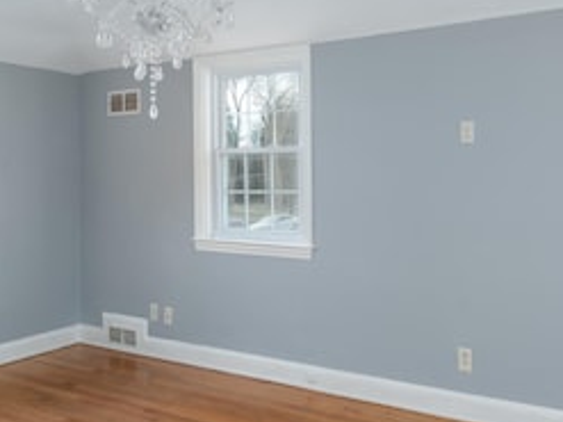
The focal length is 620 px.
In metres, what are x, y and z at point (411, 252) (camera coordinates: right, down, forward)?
(0.77, 0.23, 3.57)

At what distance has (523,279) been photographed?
10.5 ft

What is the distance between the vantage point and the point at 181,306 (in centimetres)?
467

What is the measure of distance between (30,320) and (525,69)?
397 cm

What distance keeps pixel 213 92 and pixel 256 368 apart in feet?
6.30

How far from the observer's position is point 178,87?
4553 mm

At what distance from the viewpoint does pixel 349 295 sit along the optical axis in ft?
12.6

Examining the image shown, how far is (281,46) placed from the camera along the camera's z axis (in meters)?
3.99

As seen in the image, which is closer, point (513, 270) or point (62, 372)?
point (513, 270)

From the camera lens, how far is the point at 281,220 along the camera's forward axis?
167 inches

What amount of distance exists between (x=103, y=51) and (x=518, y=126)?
9.48 ft

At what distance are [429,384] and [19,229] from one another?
318cm

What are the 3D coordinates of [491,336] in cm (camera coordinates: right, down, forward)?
(116, 67, 334)

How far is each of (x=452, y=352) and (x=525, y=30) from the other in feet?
5.96

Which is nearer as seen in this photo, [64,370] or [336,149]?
[336,149]

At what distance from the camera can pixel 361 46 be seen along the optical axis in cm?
366

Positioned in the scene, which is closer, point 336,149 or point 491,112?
point 491,112

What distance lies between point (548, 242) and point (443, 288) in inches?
25.6

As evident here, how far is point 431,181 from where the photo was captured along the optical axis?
3.46 m

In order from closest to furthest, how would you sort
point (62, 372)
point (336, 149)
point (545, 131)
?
point (545, 131) → point (336, 149) → point (62, 372)

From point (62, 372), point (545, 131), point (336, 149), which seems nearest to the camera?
point (545, 131)

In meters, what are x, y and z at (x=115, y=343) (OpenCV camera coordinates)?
(-1.22, 0.98, 5.09)

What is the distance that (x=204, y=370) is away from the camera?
450 cm
